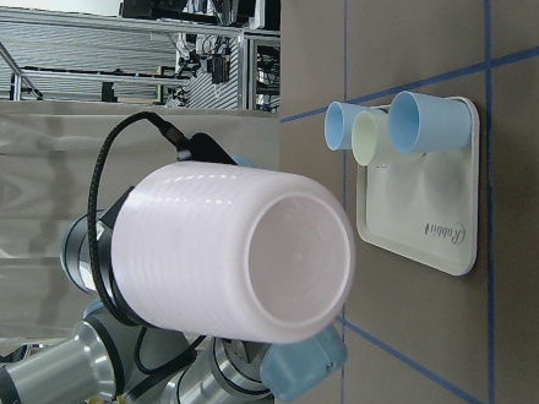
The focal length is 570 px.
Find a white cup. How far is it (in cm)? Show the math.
Pixel: (230, 251)
Endpoints: (222, 335), (244, 168)
Span in the image = sqrt((244 - 222)**2 + (335 - 168)**2) = 168 px
True span ~ 7.2 cm
Depth = focal length * true span / span in the image = 570 * 7.2 / 168 = 24.4 cm
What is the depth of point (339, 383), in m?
1.033
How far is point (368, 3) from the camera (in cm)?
98.0
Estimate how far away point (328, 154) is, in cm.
112.5
